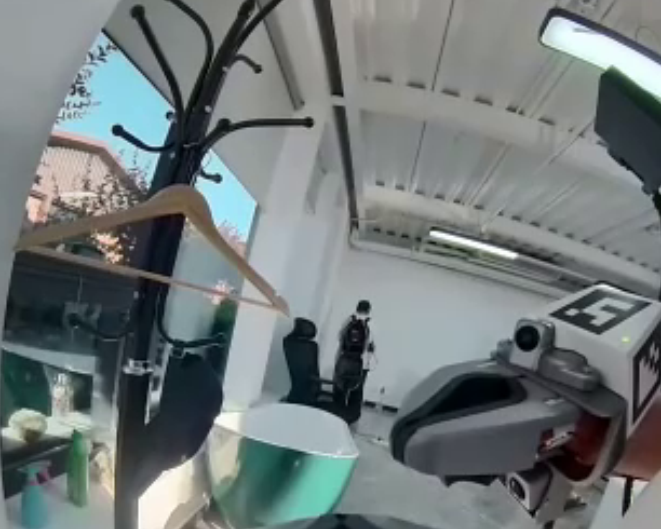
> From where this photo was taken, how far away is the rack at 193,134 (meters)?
0.56
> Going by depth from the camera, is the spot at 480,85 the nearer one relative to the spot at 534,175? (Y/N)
Y
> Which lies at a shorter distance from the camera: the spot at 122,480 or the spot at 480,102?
spot at 122,480
